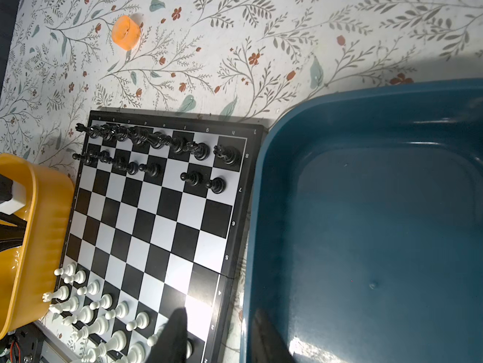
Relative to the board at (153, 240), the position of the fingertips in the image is lower.
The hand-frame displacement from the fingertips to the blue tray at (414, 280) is 6 in right, 2 in down and 3 in forward.
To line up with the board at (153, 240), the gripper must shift left.
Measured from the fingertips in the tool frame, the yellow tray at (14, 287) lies 11 in left, 7 in down and 7 in forward.
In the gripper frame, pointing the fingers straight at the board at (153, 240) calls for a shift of 3 in left and 4 in down.
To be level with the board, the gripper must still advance 7 in.
